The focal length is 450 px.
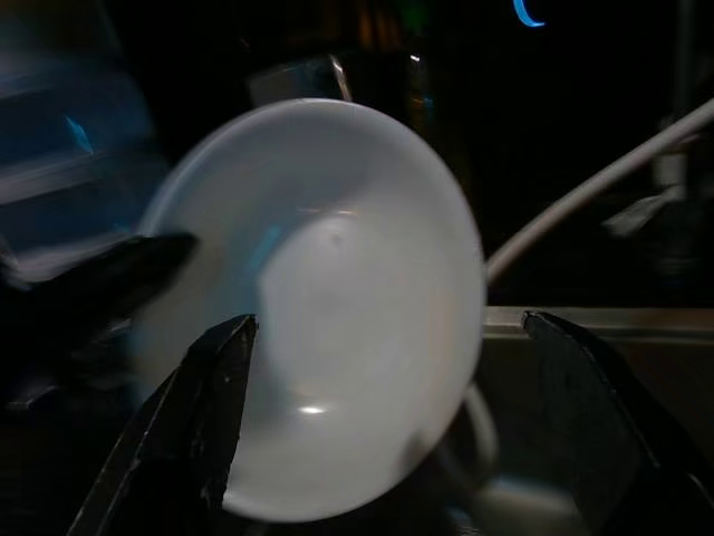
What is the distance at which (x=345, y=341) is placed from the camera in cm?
18.2

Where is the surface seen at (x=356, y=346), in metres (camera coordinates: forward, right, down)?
(0.180, -0.001, 0.036)

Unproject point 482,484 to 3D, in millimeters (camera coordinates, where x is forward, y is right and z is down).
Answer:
(468, 131, 240)

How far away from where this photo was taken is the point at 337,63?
0.393m

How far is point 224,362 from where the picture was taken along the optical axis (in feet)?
0.276

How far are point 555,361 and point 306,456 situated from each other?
4.12 inches

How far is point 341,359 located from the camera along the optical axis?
0.592 ft

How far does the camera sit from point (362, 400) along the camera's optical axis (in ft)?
0.566

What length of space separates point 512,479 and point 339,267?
396mm

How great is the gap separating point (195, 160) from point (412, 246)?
0.095m

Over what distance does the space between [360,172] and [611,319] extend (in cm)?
31.1

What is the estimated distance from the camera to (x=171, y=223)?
0.188 m

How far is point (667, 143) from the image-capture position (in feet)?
0.898

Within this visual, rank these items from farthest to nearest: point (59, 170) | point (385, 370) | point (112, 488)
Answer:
point (59, 170) > point (385, 370) > point (112, 488)

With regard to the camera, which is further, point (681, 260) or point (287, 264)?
point (681, 260)

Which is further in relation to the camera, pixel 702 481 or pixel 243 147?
pixel 243 147

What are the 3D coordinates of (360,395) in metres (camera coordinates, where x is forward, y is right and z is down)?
(0.173, 0.001, 0.054)

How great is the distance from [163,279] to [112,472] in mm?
134

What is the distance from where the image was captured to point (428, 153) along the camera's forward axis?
15.8 cm

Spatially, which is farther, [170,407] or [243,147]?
[243,147]

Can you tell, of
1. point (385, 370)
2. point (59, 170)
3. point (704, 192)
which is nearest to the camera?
point (385, 370)

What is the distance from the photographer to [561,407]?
9.1cm
